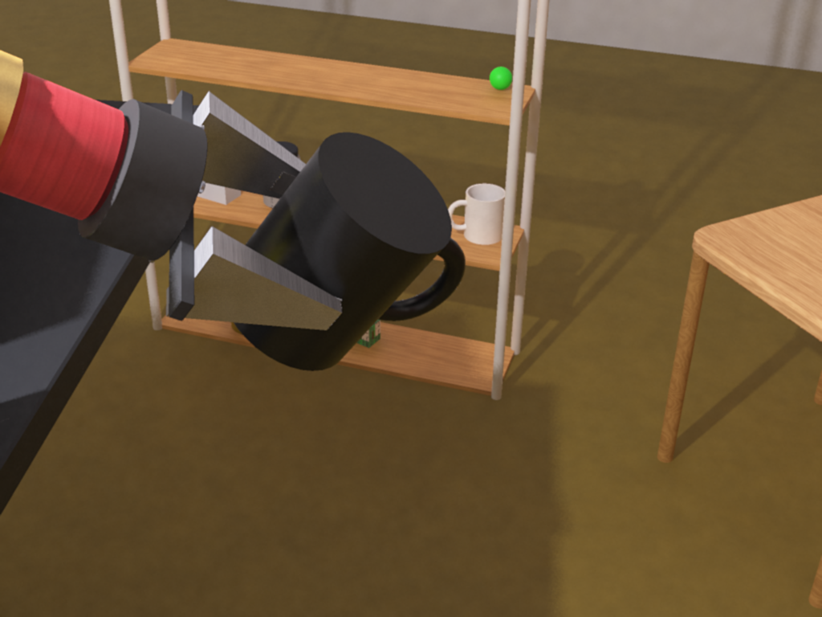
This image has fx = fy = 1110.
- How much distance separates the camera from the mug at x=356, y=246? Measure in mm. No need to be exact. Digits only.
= 444
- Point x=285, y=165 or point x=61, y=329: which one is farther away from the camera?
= point x=61, y=329
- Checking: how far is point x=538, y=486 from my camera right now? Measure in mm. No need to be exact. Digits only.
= 1944
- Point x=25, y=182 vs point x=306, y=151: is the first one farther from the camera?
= No
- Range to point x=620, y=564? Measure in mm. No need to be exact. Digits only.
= 1792
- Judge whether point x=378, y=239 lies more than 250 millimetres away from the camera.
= Yes
